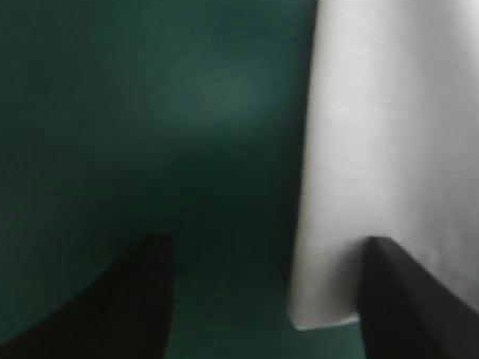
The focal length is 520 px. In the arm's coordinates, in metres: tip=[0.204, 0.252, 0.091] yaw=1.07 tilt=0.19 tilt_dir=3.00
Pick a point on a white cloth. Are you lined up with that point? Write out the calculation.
White cloth: at (453, 145)
Going straight down, the gripper lands at: (270, 260)
Error right in the picture: about 0.040 m
Error up in the picture: about 0.031 m
Picture right, in the arm's axes = (cos(yaw), sin(yaw)) = (cos(1.07), sin(1.07)) = (0.480, 0.877)
Picture up, in the arm's axes = (-sin(yaw), cos(yaw)) = (-0.877, 0.480)
Move = error right * picture right + error up * picture up = 0.040 * (0.480, 0.877) + 0.031 * (-0.877, 0.480) = (-0.008, 0.050) m
Goal = tip + move = (0.204, 0.252) + (-0.008, 0.050) = (0.196, 0.302) m
Distance to move = sqrt((-0.008)^2 + 0.050^2) = 0.051 m
Lined up (within 0.02 m)? 0.051 >= 0.02, so no
